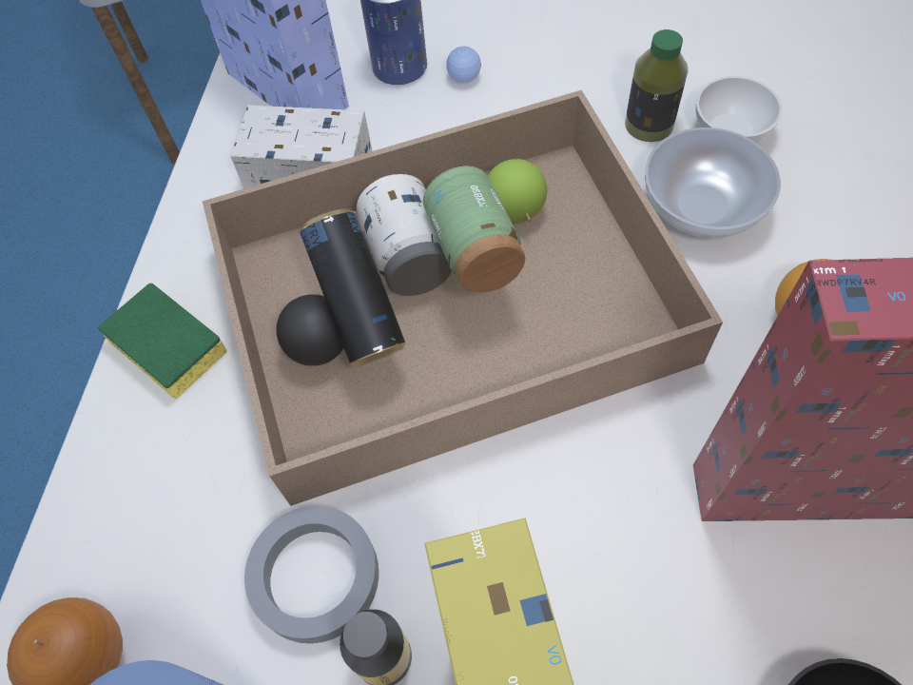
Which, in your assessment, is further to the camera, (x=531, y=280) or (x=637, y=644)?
(x=531, y=280)

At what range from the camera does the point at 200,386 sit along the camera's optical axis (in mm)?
771

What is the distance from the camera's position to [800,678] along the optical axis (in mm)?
587

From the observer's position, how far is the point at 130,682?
0.397 meters

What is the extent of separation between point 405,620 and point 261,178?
479 millimetres

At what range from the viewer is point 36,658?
1.916 ft

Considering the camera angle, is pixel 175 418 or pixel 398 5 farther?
pixel 398 5

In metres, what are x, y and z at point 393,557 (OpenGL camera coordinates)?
(-0.053, -0.181, -0.681)

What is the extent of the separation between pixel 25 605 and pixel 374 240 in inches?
17.20

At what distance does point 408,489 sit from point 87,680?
0.283 m

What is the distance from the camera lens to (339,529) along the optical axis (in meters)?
0.671

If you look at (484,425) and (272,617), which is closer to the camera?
(272,617)

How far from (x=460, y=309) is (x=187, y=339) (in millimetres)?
262

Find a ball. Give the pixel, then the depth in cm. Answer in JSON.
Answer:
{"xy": [308, 331], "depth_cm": 72.0}

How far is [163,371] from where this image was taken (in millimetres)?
748

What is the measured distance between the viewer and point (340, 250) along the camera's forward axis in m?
0.698

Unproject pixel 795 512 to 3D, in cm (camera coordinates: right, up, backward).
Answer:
(27.7, -13.9, -66.1)

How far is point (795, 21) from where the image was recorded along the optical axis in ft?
3.212
